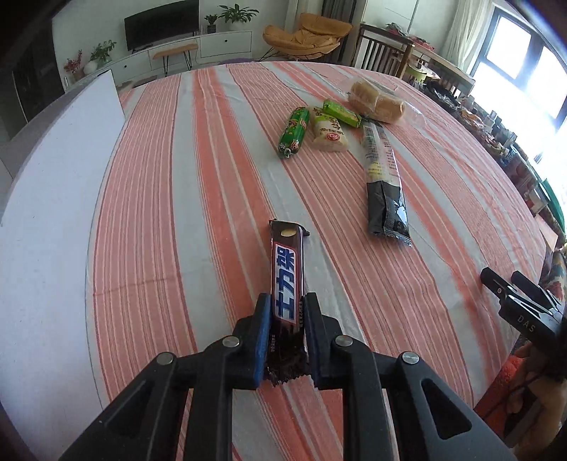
**Question:** Which one is farther, camera-wise: point (318,401) or point (386,307)?
**Answer:** Point (386,307)

**Question:** Which one is farther, camera-wise: point (157,203) or point (291,256)?
**Answer:** Point (157,203)

**Question:** Which one is farther, camera-wise: point (244,249) or the dark brown foil-wrapped chocolate bar @ (286,284)?
**Answer:** Point (244,249)

**Question:** Which one is farther, camera-wise: point (319,291) or point (452,252)?
**Answer:** Point (452,252)

**Question:** Find the real distance, not the image one, between the dark brown foil-wrapped chocolate bar @ (286,284) and point (244,249).
**Answer:** About 0.050 metres

